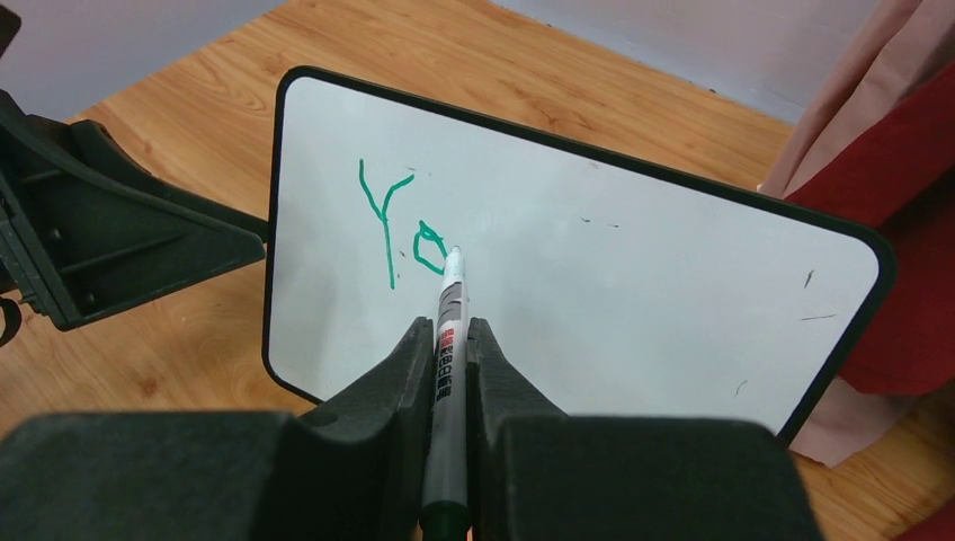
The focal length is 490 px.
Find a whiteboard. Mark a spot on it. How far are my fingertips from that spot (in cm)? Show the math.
Where the fingertips would meet: at (453, 331), depth: about 14.9 cm
Whiteboard: at (678, 298), depth: about 21.6 cm
Ahead = object depth - fingertip depth = 21.6 - 14.9 = 6.7 cm
Right of the fingertips: about 9.8 cm
Down from the fingertips: about -0.6 cm
Distance = sqrt(ahead^2 + right^2 + down^2) = sqrt(6.7^2 + 9.8^2 + (-0.6)^2) = 11.9 cm
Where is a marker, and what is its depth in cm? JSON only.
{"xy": [446, 517], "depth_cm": 7.9}
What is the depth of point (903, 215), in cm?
23.9
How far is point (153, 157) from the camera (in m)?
0.491
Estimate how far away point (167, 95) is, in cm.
54.6
